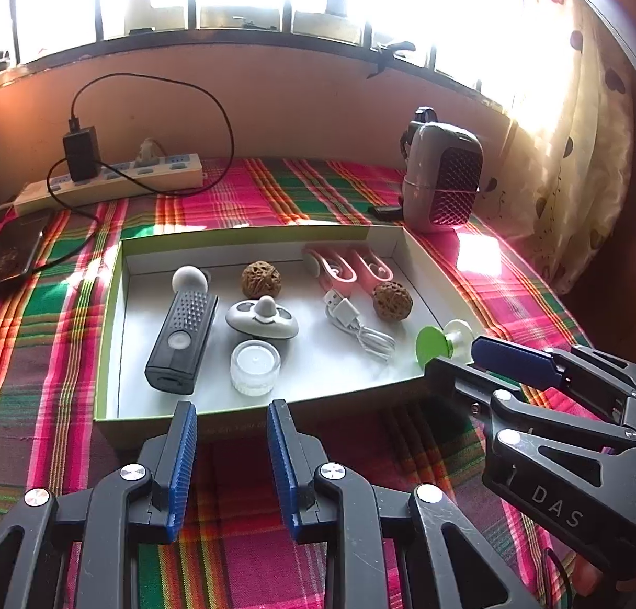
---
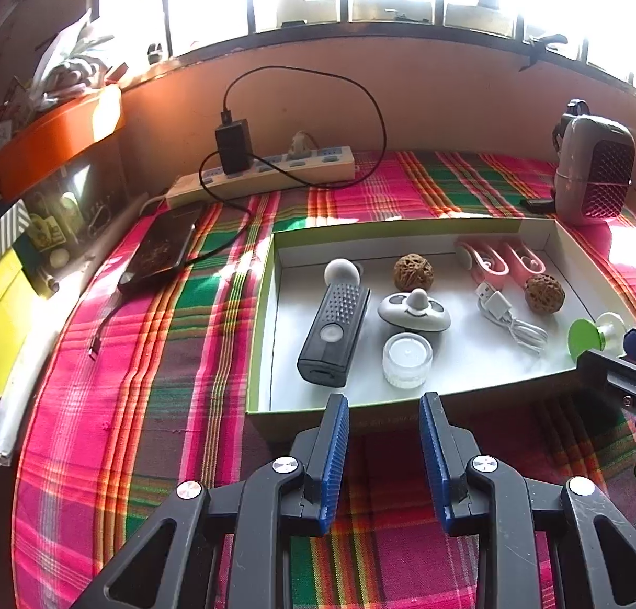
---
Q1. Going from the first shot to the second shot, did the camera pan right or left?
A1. Left.

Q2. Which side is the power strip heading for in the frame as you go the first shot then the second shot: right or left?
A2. Right.

